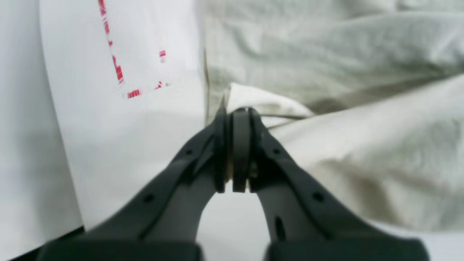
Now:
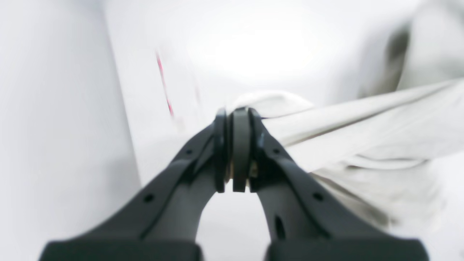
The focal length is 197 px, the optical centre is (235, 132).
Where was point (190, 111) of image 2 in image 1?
[145, 67]
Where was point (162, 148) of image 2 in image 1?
[101, 120]
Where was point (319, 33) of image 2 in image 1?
out of view
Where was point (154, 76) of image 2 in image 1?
[88, 11]
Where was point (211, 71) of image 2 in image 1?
[180, 10]
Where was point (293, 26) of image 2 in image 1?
out of view
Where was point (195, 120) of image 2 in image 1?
[152, 81]
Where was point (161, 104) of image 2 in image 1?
[99, 55]
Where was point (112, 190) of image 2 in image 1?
[24, 176]
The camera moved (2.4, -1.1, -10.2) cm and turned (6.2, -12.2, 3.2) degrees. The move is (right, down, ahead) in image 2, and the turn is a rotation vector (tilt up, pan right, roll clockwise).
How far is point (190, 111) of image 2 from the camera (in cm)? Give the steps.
Match in image 1: (145, 67)
Lens distortion: small
Corrected for the turn = (145, 67) rotated by (-6.2, 12.2, -3.2) degrees = (191, 97)
Disparity in y = 97 - 111 = -14 px
Pixels from centre = 97 - 132 = -35 px
Depth = (focal length * move down - pixels from centre * move ahead) / disparity = (197 * (-1.1) - (-35) * (-10.2)) / (-14) = (-216.7 - 357) / (-14) = -573.7 / (-14) = 41.0 cm
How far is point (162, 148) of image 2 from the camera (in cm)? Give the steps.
Match in image 1: (101, 120)
Lens distortion: small
Corrected for the turn = (101, 120) rotated by (-6.2, 12.2, -3.2) degrees = (155, 147)
Disparity in x = 155 - 162 = -7 px, too small to triangulate
Depth by eye ~ 44.5 cm
